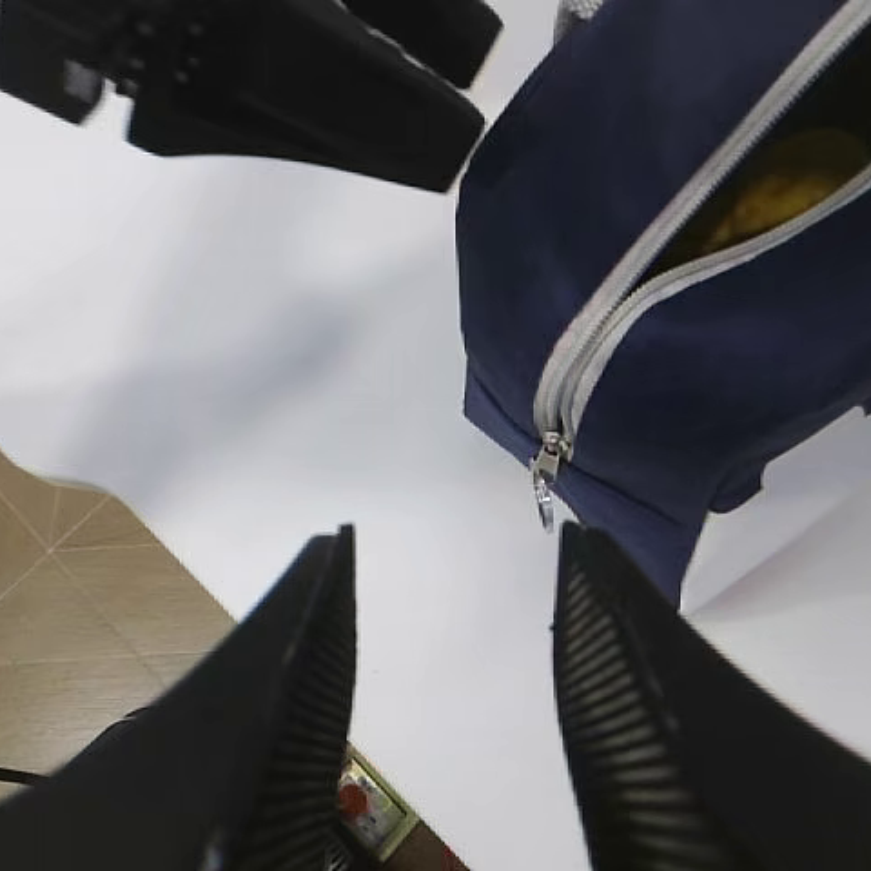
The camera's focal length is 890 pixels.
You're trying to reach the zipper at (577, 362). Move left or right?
Right.
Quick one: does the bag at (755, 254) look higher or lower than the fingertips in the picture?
Higher.
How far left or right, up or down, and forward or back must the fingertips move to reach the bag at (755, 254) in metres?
0.077 metres right, 0.016 metres up, 0.112 metres forward.
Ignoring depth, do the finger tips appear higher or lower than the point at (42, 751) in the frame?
Higher.
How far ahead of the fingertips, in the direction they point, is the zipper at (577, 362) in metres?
Around 0.113 metres.
